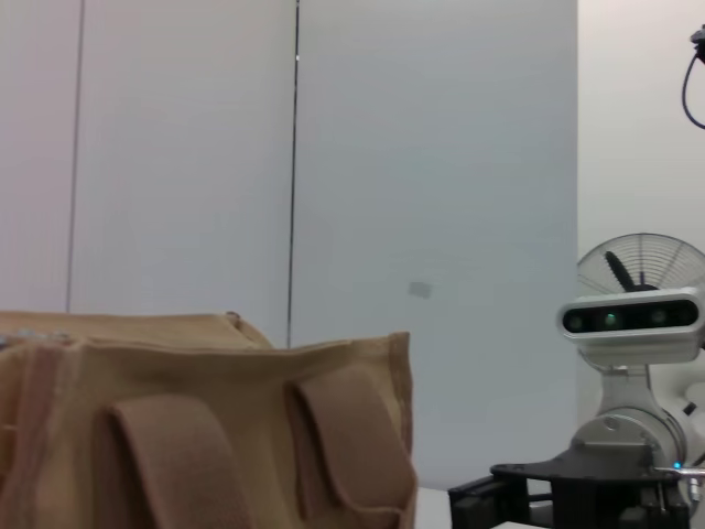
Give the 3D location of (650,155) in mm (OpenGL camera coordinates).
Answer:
(970, 355, -2153)

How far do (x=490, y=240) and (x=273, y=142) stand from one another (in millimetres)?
329

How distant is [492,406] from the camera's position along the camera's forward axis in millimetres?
856

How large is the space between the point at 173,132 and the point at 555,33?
0.479m

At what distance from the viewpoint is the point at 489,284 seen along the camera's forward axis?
0.863 meters

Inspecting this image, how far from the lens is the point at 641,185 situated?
2.161m

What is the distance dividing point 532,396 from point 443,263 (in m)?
0.201

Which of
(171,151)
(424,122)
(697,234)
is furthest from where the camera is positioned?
(697,234)

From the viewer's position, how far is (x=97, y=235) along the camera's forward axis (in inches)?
25.74

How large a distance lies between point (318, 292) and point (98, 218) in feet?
1.271

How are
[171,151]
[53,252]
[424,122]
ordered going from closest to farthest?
[53,252] < [171,151] < [424,122]

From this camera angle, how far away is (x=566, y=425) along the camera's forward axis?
813 millimetres

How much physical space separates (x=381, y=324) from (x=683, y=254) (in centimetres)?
178.9

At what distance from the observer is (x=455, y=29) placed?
0.892 meters

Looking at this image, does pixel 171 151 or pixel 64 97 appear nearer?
pixel 64 97

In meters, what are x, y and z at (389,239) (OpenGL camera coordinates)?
(0.061, 0.038, -0.928)

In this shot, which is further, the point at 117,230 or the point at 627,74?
the point at 627,74

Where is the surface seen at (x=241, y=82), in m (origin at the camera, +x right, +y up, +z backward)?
(-0.133, 0.239, -0.866)

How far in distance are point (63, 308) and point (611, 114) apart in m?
2.015

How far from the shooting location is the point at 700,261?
7.588 feet

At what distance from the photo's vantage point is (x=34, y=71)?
1.914 feet

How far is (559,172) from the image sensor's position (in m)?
0.828

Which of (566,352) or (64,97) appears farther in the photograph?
(566,352)
